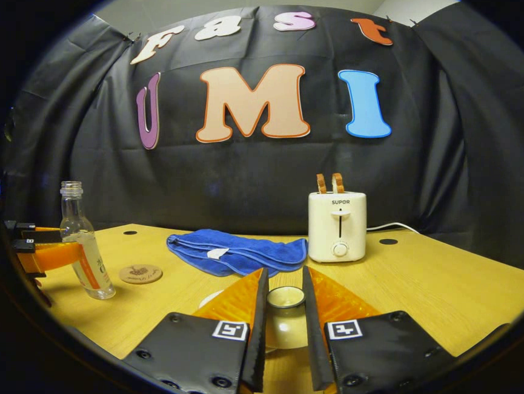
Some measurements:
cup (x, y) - 286,318
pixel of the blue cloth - 238,253
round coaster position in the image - 140,273
